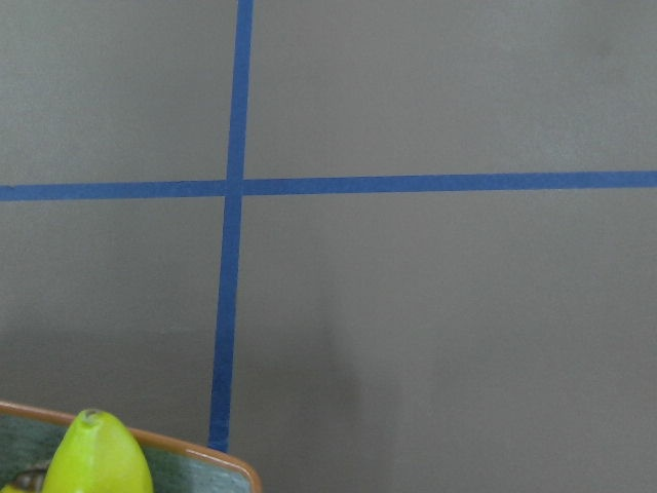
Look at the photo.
Quick sanity check: the spot at (x=513, y=234) more than 60 centimetres out from the camera? (yes/no) no
Say the depth of the spot at (x=120, y=169). No need to be exact. 28 centimetres
The spot at (x=105, y=125) and the spot at (x=460, y=312): which one is nearer to the camera? the spot at (x=460, y=312)
distance from camera to the spot at (x=382, y=290)? No need to be exact. 26 centimetres
distance from camera to the spot at (x=76, y=367)? No need to be exact. 25 centimetres
